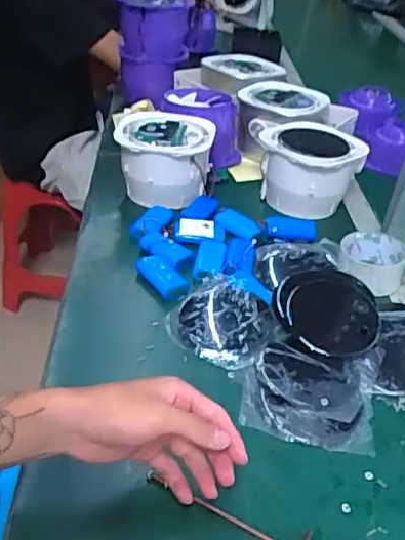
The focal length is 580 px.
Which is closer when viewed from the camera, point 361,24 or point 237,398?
point 237,398

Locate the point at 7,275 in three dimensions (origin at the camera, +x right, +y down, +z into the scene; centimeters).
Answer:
(-60.0, 1.7, 179.5)

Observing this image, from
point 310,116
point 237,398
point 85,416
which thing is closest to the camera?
point 85,416

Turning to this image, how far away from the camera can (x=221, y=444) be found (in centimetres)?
42.1

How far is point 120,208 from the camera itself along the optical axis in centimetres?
87.0

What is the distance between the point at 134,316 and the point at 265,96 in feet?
1.791

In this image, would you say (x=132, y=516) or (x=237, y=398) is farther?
(x=237, y=398)

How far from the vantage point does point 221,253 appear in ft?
2.470

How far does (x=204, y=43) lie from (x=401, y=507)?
144.1 cm

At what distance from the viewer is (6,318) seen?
1.824m

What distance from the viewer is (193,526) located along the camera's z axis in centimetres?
45.4

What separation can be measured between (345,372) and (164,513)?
23.2cm

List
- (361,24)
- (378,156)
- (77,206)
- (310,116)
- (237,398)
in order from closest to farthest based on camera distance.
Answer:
(237,398) < (310,116) < (378,156) < (77,206) < (361,24)

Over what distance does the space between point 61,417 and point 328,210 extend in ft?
1.935

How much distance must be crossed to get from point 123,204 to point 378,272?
15.02 inches

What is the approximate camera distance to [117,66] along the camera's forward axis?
127.3 centimetres

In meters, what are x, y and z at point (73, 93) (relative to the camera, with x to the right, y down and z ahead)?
(-0.300, -0.409, 1.379)

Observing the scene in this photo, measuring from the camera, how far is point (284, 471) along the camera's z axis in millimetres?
500

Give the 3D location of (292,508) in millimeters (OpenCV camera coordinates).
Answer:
(75, 197, 472)

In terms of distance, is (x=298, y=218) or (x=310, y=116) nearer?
(x=298, y=218)

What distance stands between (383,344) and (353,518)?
0.207 m

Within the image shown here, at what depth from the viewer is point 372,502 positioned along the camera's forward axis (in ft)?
1.591

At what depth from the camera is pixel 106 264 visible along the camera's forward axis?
0.734 m
